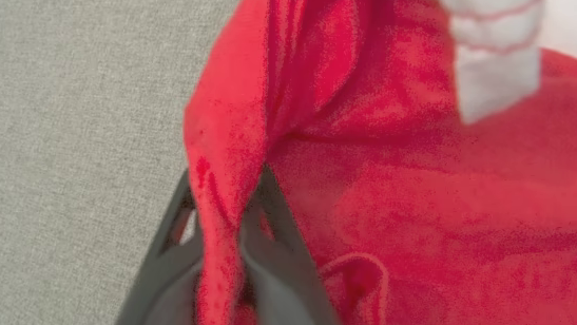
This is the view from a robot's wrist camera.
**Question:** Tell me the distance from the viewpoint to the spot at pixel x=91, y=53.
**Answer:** Roughly 28.3 centimeters.

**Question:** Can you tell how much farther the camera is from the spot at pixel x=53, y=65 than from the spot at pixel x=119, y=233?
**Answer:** Roughly 5.6 centimeters farther from the camera.

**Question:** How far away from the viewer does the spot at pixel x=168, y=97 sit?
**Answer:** It's roughly 24.8 centimeters from the lens.

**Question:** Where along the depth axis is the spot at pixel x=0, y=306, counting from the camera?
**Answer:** The spot at pixel x=0, y=306 sits about 26.5 centimeters away.

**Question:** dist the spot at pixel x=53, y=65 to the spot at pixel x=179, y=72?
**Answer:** It's about 10.1 centimeters.

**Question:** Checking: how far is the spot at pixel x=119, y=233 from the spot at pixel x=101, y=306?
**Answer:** Approximately 3.4 centimeters.

